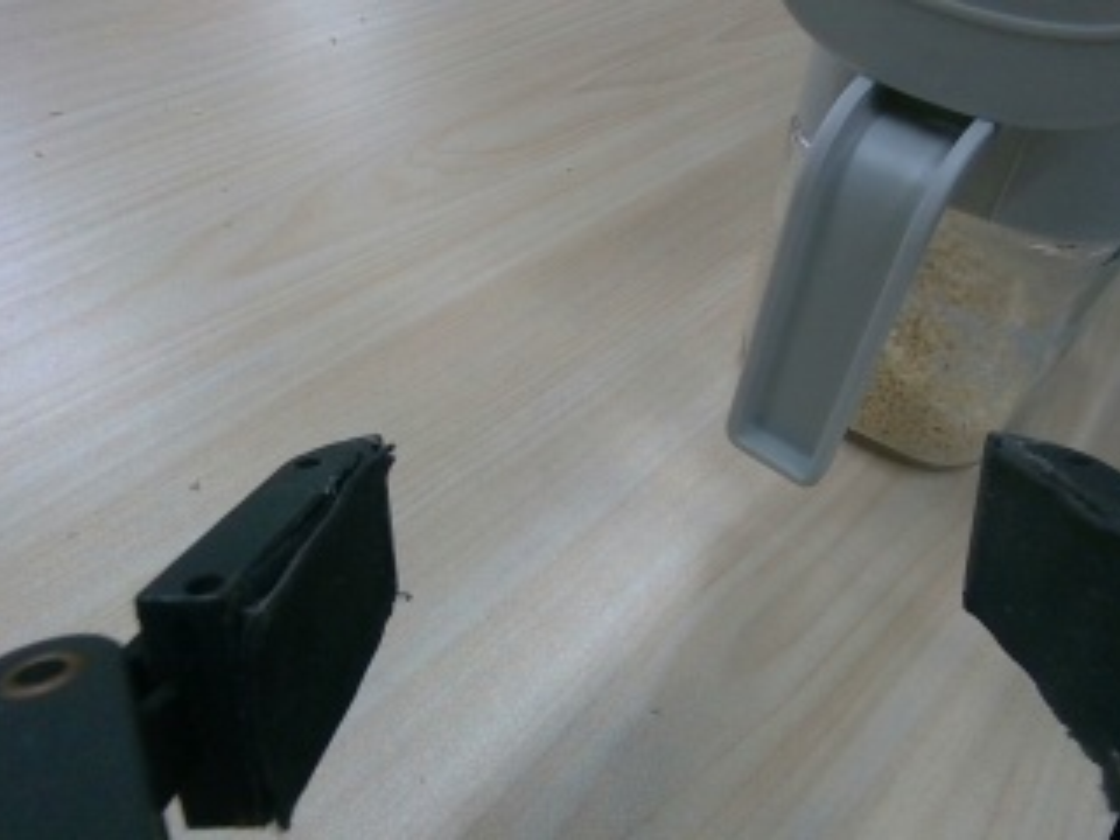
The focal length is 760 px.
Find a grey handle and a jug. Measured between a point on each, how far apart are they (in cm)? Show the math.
Grey handle: at (894, 148), depth ≈ 11.6 cm
Jug: at (1013, 120), depth ≈ 10.6 cm
Offset in the image plane ≈ 1.3 cm
Depth offset = 11.6 - 10.6 = 1.0 cm
Total distance = √(offset in the image plane² + depth offset²) = √(1.3² + 1.0²) = 1.6 cm
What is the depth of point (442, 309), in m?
0.208
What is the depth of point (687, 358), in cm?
20.4
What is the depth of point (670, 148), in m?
0.280
